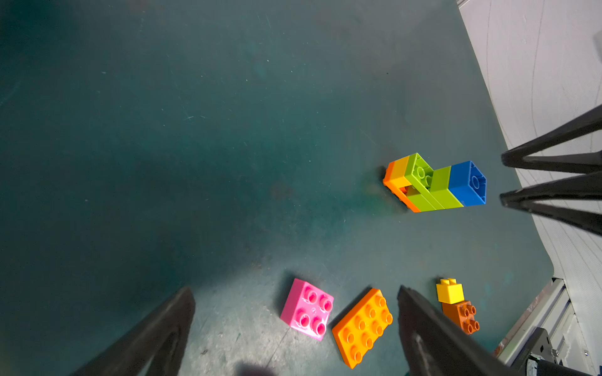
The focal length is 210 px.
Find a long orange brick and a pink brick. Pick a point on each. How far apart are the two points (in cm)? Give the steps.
Long orange brick: pixel (362, 326), depth ≈ 19.0 cm
Pink brick: pixel (308, 309), depth ≈ 16.2 cm
Difference across the image ≈ 5.9 cm
Depth difference = 19.0 − 16.2 = 2.8 cm
Distance = √(difference across the image² + depth difference²) = √(5.9² + 2.8²) = 6.5 cm
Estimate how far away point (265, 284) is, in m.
0.167
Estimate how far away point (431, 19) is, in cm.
44.2
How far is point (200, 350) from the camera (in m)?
0.139
